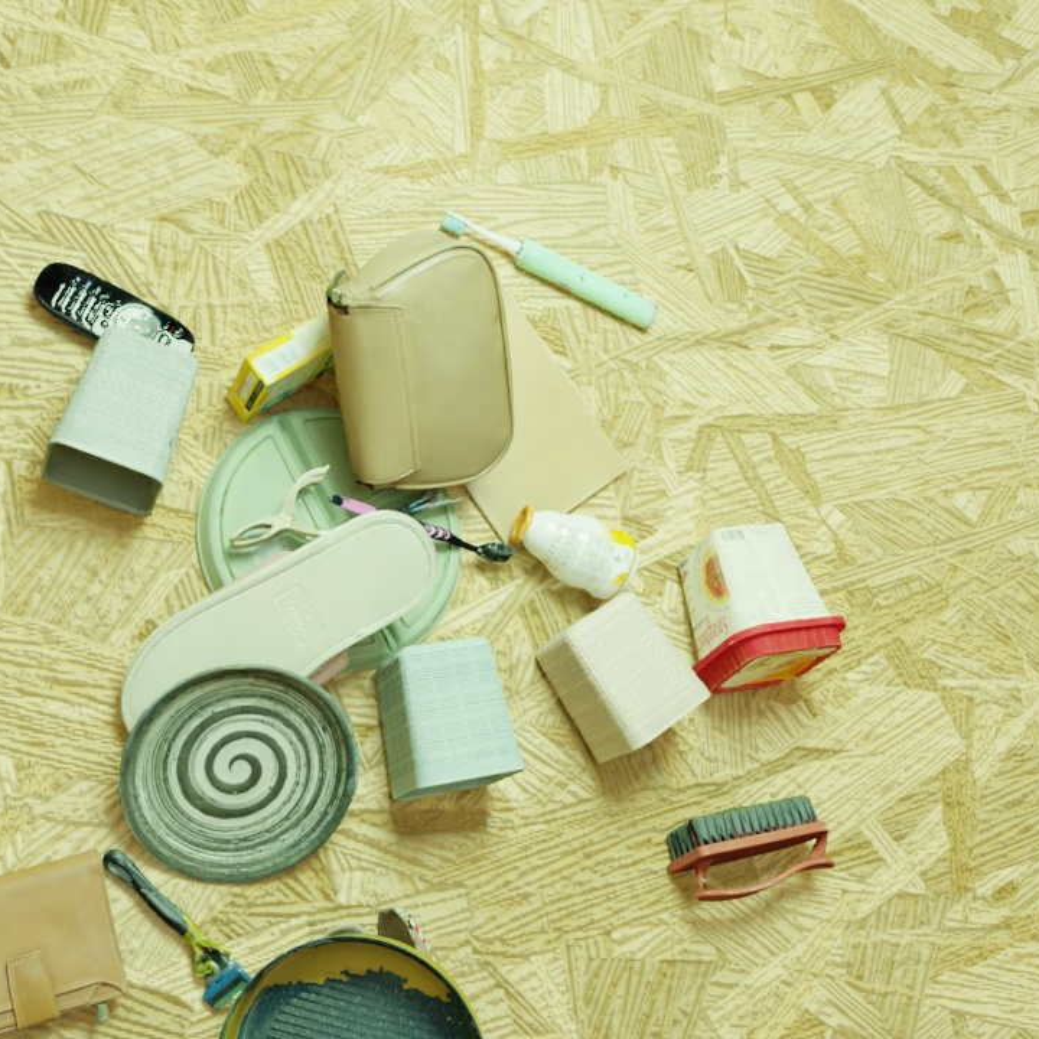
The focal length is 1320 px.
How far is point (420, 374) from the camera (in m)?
1.014
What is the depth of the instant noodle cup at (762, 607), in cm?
116.8
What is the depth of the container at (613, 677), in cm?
111.6
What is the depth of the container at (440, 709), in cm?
105.5
